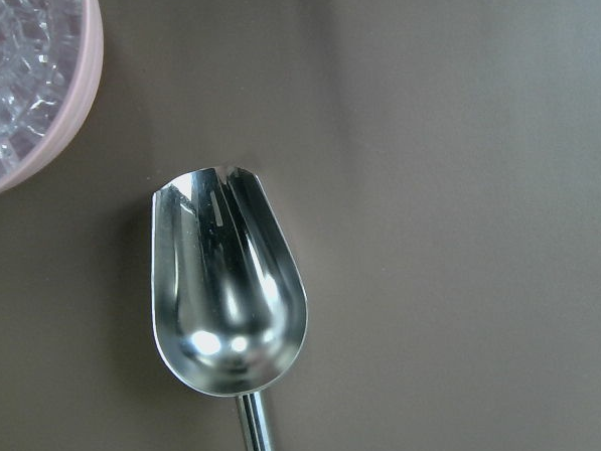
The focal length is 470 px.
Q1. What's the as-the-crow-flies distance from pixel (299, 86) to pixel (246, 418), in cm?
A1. 22.7 centimeters.

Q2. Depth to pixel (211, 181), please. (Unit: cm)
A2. 31.7 centimeters.

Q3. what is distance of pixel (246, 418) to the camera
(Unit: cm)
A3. 30.2 centimeters.

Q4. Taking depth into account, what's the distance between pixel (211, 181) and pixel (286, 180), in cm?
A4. 5.2 centimeters.

